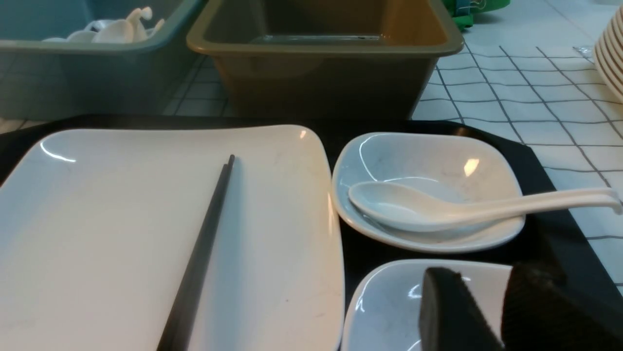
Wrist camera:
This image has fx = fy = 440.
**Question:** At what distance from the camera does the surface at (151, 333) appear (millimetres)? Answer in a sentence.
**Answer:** The camera is 258 mm from the surface at (151, 333).

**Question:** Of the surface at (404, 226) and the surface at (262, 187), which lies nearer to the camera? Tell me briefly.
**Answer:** The surface at (404, 226), by the look of it.

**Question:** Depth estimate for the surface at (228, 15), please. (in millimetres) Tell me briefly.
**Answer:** 463 mm, roughly.

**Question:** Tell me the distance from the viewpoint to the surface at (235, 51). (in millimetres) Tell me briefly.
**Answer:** 355 mm, roughly.

